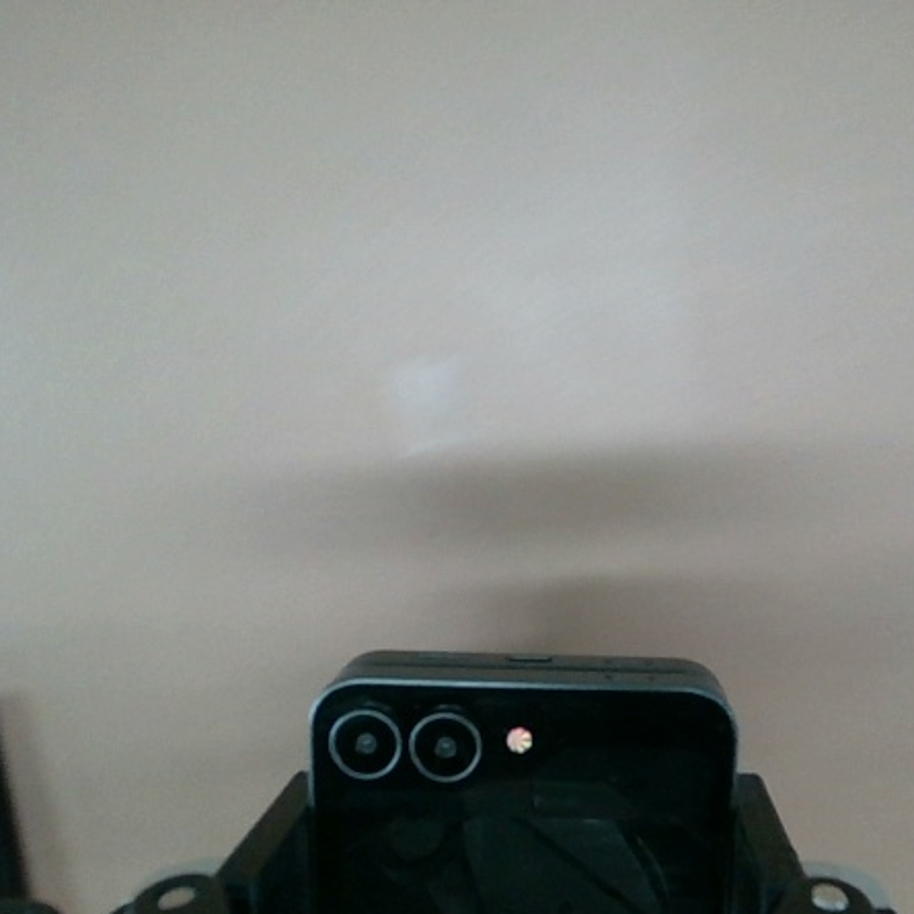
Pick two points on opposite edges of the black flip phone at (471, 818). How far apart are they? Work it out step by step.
Actual span: about 7.2 cm
Endpoints: (313, 818), (730, 818)
Span in the image = 730 - 313 = 417 px
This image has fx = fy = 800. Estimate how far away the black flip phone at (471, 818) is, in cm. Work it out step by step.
Distance = focal length * actual span / span in the image = 800 * 7.2 / 417 = 13.8 cm
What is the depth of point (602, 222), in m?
0.264
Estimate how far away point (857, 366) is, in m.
0.272
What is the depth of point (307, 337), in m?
0.269
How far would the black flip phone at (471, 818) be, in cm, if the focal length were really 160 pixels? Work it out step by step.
Distance = focal length * actual span / span in the image = 160 * 7.2 / 417 = 2.8 cm
